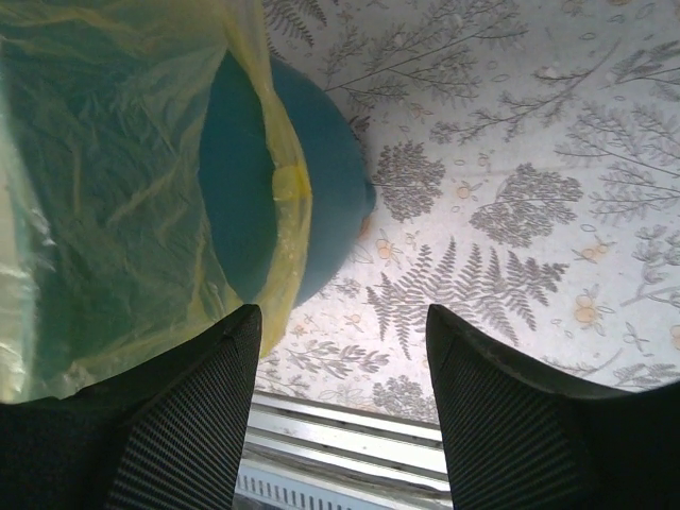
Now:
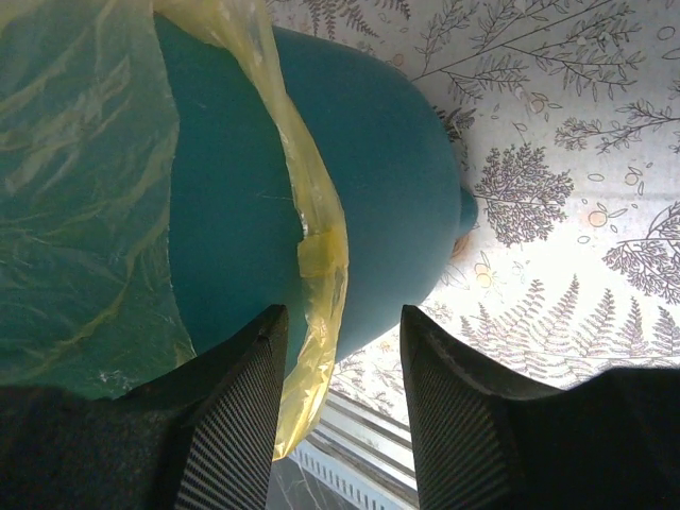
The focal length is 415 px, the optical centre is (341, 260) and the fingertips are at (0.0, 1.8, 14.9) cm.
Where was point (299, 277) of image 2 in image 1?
[272, 205]
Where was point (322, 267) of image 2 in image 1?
[291, 192]
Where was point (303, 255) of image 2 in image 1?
[276, 182]
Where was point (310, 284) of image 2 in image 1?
[282, 207]
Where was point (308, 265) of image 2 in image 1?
[280, 190]
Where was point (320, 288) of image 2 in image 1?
[290, 208]
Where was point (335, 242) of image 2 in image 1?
[300, 176]
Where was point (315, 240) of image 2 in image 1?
[285, 170]
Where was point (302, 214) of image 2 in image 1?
[273, 153]
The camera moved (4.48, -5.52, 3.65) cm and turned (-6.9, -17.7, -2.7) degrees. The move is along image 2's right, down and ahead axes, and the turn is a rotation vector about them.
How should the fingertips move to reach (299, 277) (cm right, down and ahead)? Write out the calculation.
In image 1: (272, 205)
Lens distortion: small
Corrected for the turn = (272, 205) rotated by (6.9, 17.7, 2.7) degrees = (405, 153)
Shift in y = 153 - 277 = -124 px
Pixels from centre = 153 - 260 = -107 px
Depth = (focal length · move down - pixels from centre · move ahead) / shift = (415 · (-5.52) - (-107) · 3.65) / (-124) = (-2290.8 - (-390.55)) / (-124) = -1900.25 / (-124) = 15.3 cm
Right of the camera = (x - centre x) · depth / focal length = (299 - 341) · 15.3 / 415 = -1.5 cm
Down from the camera = (y - centre y) · depth / focal length = (277 - 260) · 15.3 / 415 = 0.6 cm
Offset = (right, down, depth) - fingertips = (-1.5, 0.6, 15.3) - (0.0, 1.8, 14.9) = (-1.5, -1.2, 0.4) cm
Is that point where the fingertips would close? maybe
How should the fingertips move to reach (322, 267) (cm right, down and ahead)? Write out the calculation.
In image 1: (291, 192)
Lens distortion: small
Corrected for the turn = (291, 192) rotated by (6.9, 17.7, 2.7) degrees = (426, 139)
Shift in y = 139 - 267 = -128 px
Pixels from centre = 139 - 260 = -121 px
Depth = (focal length · move down - pixels from centre · move ahead) / shift = (415 · (-5.52) - (-121) · 3.65) / (-128) = (-2290.8 - (-441.65)) / (-128) = -1849.15 / (-128) = 14.4 cm
Right of the camera = (x - centre x) · depth / focal length = (322 - 341) · 14.4 / 415 = -0.7 cm
Down from the camera = (y - centre y) · depth / focal length = (267 - 260) · 14.4 / 415 = 0.2 cm
Offset = (right, down, depth) - fingertips = (-0.7, 0.2, 14.4) - (0.0, 1.8, 14.9) = (-0.7, -1.6, -0.5) cm
Is that point where the fingertips would close? maybe
